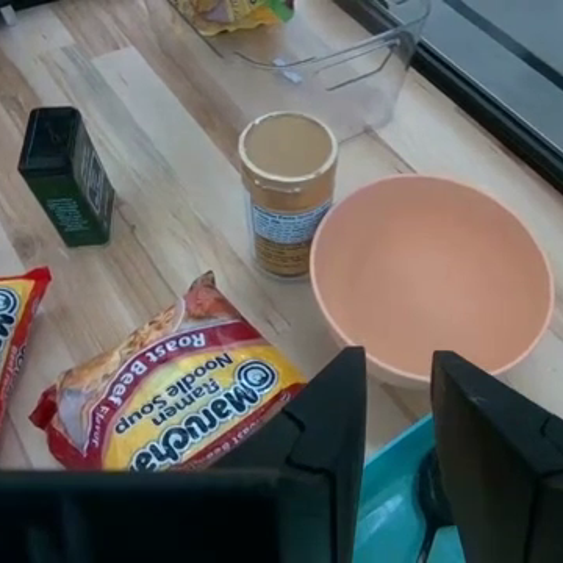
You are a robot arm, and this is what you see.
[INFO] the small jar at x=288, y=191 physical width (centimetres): 4.9
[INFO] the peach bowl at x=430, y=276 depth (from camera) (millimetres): 372
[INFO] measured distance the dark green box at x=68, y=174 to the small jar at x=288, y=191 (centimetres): 14.4
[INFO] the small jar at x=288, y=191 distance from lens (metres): 0.289
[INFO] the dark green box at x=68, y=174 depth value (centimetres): 31.5
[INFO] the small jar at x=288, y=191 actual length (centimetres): 11.3
